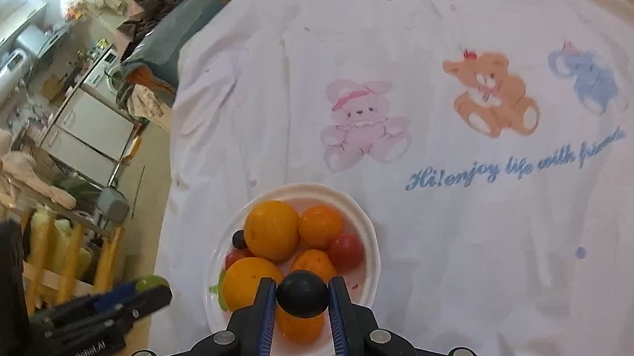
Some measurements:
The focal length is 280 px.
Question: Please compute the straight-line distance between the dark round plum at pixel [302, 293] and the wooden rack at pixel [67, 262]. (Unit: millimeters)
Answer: 1722 millimeters

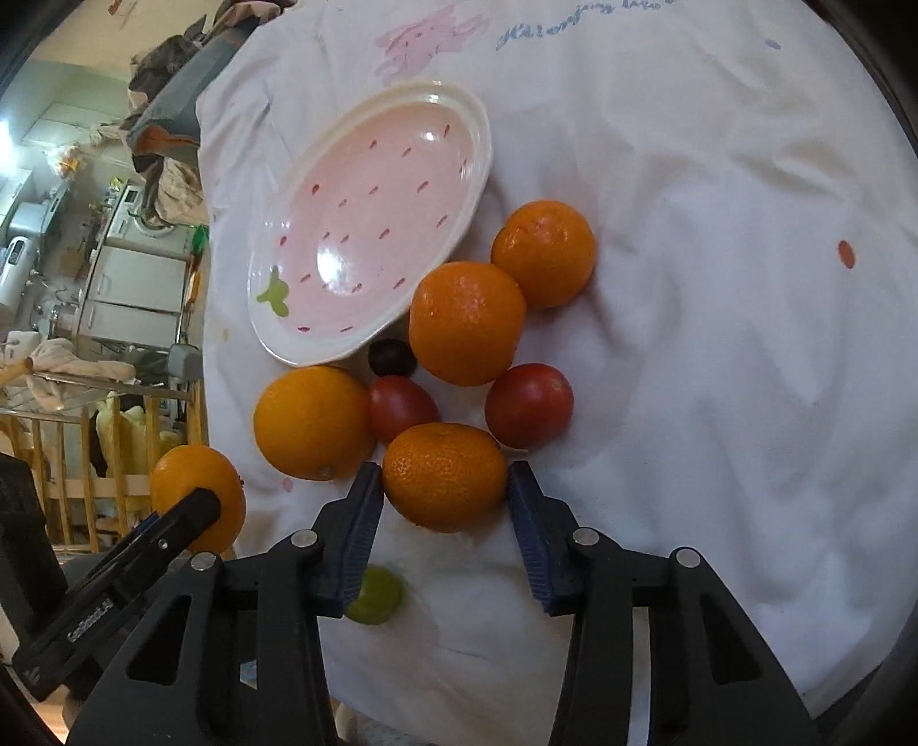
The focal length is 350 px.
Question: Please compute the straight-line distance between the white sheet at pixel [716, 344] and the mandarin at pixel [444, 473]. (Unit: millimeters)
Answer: 96 millimeters

